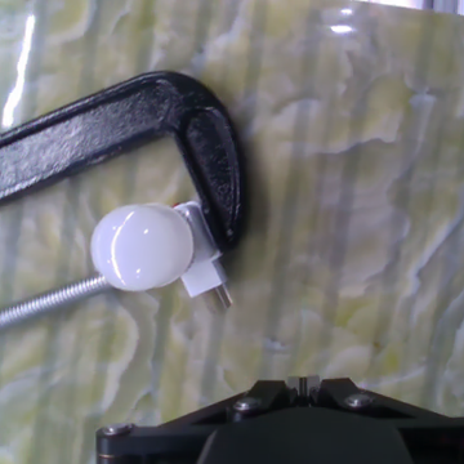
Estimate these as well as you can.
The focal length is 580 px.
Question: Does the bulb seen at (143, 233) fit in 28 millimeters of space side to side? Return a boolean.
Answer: false

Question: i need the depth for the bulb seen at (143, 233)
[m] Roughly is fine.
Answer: 0.33 meters

